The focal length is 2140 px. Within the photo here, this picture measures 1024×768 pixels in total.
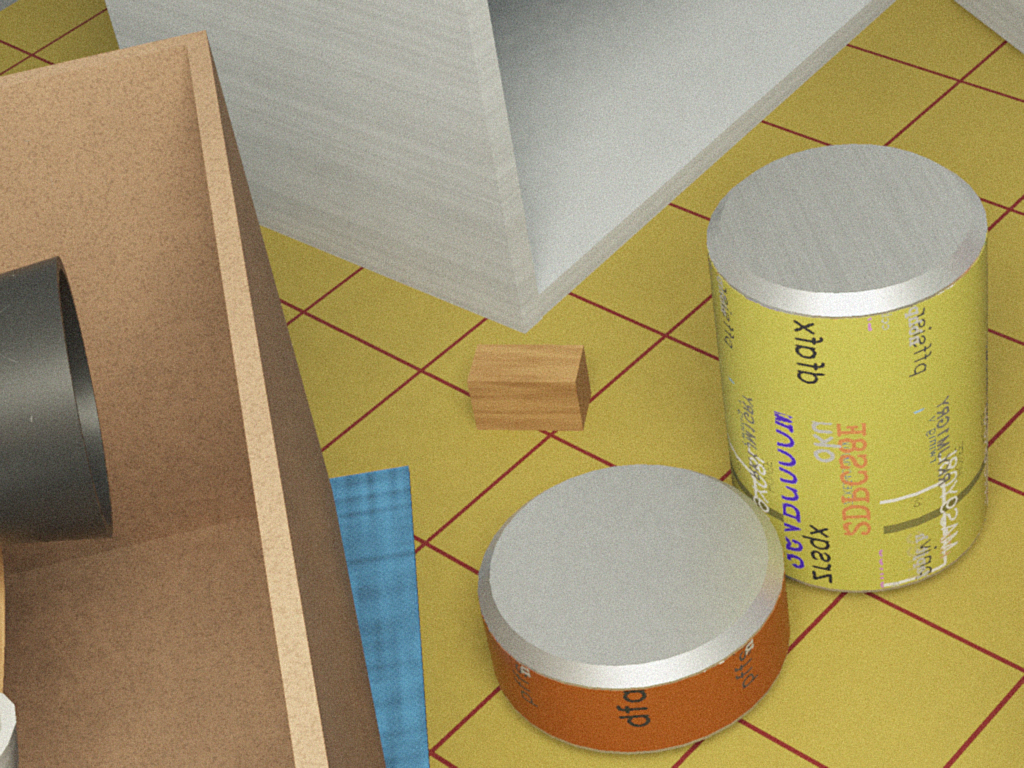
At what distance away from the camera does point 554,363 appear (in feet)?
2.23

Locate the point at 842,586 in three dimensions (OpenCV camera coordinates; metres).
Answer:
(0.094, 0.058, 0.609)

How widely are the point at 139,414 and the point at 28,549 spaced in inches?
2.43

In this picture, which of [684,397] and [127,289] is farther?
[684,397]

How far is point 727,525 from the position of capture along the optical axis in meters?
0.59

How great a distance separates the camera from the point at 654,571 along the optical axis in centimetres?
58.4

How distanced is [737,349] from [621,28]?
303 mm

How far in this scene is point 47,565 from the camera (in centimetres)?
66.5

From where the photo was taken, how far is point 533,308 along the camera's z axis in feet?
2.38

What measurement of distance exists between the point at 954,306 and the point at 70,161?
0.24 meters

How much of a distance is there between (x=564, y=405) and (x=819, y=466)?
120 millimetres

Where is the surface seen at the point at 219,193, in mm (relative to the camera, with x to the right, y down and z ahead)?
(-69, -45, 507)

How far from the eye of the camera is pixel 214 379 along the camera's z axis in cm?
63.3

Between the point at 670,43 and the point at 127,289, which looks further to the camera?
the point at 670,43

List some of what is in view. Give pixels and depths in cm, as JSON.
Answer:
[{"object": "block", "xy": [529, 387], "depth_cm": 67.6}]

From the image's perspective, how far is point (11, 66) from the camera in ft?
3.00

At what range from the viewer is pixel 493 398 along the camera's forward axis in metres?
0.68

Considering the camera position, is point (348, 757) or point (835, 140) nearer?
point (348, 757)
